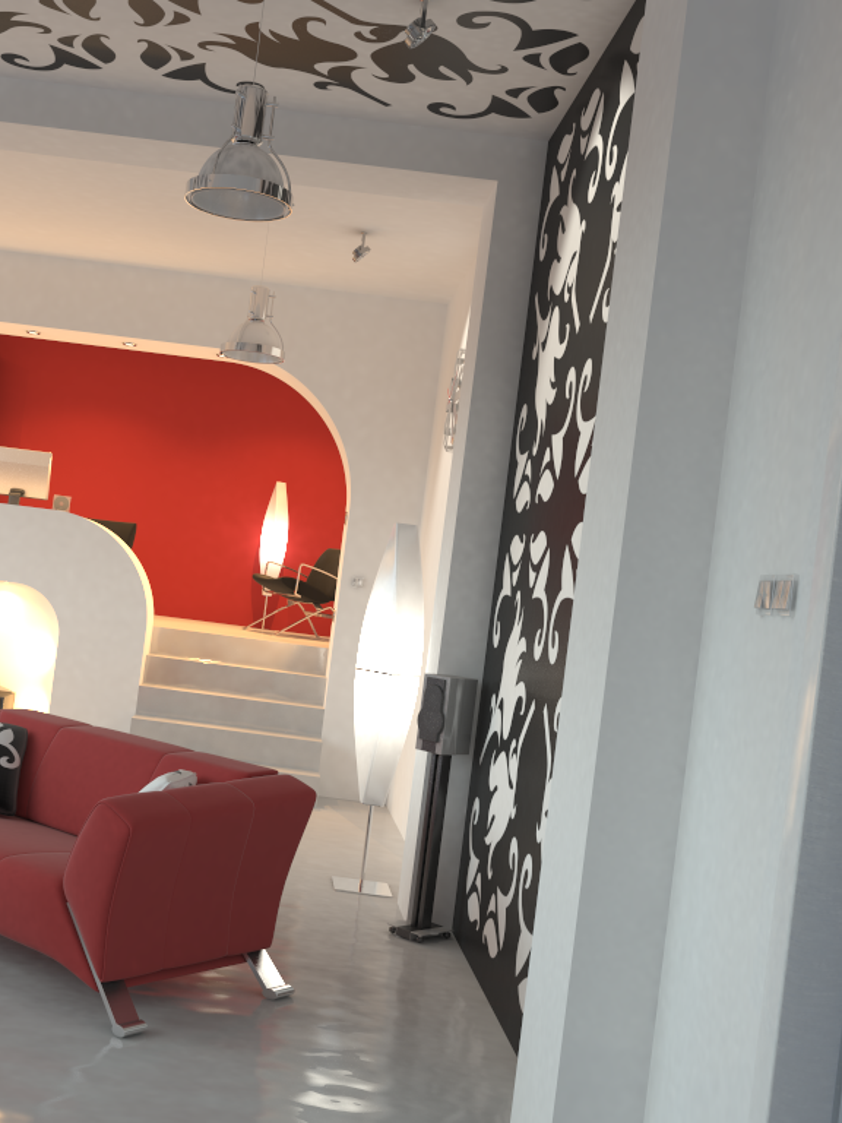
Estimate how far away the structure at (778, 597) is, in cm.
248.1
